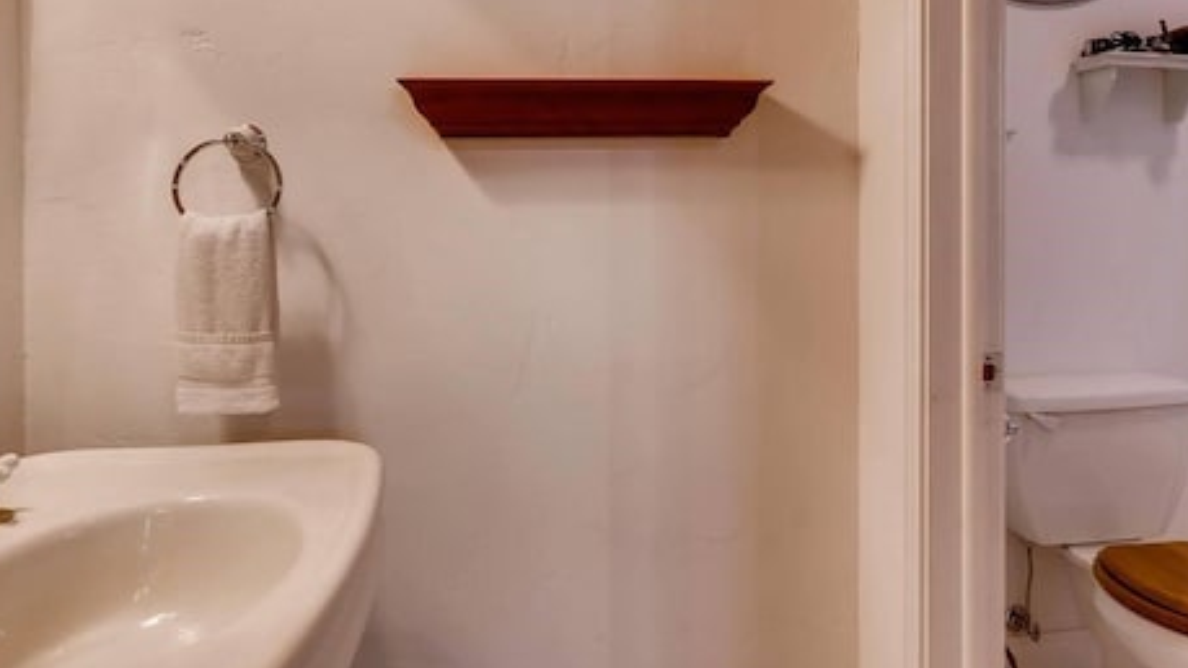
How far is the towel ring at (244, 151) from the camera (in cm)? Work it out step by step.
Endpoints: (170, 179), (284, 179)
Physical size ≈ 16.5 cm
Size in pixels = 284 - 170 = 114 px
Focal length ≈ 730 px
Depth = focal length * physical size / size in pixels = 730 * 16.5 / 114 = 105.7 cm
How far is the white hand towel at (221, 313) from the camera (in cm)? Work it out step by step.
Endpoints: (224, 214), (230, 416)
Physical size ≈ 27.2 cm
Size in pixels = sqrt((230 - 224)^2 + (416 - 214)^2) = 202 px
Depth = focal length * physical size / size in pixels = 730 * 27.2 / 202 = 98.3 cm
